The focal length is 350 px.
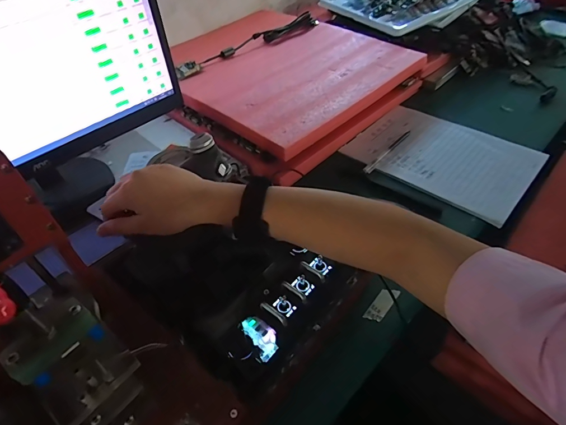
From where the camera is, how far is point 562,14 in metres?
0.95

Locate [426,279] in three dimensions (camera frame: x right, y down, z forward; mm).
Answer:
(126, 59, 312)

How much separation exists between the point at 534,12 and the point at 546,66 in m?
0.30

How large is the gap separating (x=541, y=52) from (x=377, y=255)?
32.33 inches

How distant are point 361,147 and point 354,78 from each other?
0.439ft

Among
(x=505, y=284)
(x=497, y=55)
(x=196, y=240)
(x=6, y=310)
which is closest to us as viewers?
(x=6, y=310)

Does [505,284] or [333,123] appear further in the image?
[333,123]

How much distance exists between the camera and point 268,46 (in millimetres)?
815

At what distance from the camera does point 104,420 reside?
11.05 inches

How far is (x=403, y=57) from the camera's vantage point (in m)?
0.72

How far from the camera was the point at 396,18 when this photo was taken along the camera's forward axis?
799 millimetres

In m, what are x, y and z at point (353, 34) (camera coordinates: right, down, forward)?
(0.159, -0.402, 0.800)

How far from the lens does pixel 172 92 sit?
603mm

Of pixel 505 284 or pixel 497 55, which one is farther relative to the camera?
pixel 497 55

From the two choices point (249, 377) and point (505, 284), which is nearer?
point (505, 284)

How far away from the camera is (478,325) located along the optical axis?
27.2cm

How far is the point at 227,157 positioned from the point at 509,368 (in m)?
0.49

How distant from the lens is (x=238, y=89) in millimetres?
667

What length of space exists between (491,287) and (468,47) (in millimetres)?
727

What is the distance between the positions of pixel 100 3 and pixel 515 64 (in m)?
0.83

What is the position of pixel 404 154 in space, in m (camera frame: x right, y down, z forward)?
(0.214, -0.102, 0.623)

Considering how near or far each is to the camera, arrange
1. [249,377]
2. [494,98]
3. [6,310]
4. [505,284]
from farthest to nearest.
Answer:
[494,98] > [249,377] > [505,284] > [6,310]

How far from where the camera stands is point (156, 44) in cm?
54.2
